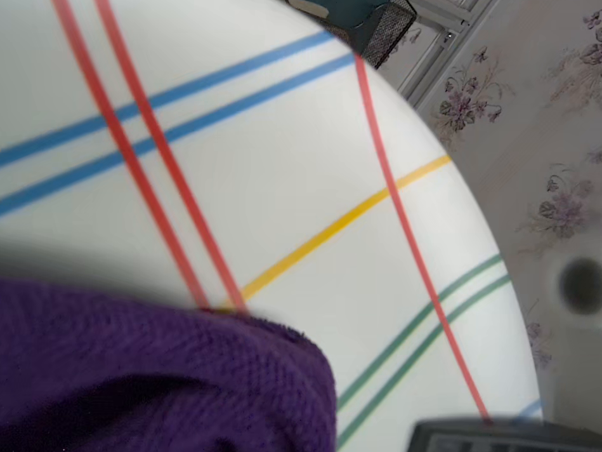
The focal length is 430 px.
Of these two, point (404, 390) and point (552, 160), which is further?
point (552, 160)

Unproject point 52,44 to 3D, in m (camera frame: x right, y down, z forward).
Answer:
(-0.048, -0.033, 0.081)

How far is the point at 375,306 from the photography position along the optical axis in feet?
0.399

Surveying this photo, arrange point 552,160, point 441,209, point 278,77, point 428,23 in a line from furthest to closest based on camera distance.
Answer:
point 428,23
point 552,160
point 441,209
point 278,77

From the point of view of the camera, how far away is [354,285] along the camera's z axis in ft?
0.389

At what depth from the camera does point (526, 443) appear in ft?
0.450

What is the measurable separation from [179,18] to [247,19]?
0.057ft

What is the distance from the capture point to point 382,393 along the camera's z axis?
0.123m

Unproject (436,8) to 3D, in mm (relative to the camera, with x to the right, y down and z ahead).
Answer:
(206, -311, 655)

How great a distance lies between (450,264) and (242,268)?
0.071 meters

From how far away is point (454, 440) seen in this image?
131 mm

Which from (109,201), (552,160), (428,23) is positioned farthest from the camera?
(428,23)

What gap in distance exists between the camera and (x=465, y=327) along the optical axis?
137 millimetres

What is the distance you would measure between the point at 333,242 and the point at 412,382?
0.157ft

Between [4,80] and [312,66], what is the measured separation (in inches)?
2.76

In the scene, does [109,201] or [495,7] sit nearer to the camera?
[109,201]

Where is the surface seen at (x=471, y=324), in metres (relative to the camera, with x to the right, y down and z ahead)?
(0.054, 0.030, 0.139)

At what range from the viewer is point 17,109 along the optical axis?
0.256 feet

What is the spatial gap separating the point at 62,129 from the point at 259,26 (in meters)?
0.052

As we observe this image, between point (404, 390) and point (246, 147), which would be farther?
point (404, 390)

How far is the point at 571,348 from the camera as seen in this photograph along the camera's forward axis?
0.185 metres

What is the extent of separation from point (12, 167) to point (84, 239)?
1.8 centimetres

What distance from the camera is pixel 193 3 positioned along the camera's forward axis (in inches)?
3.81
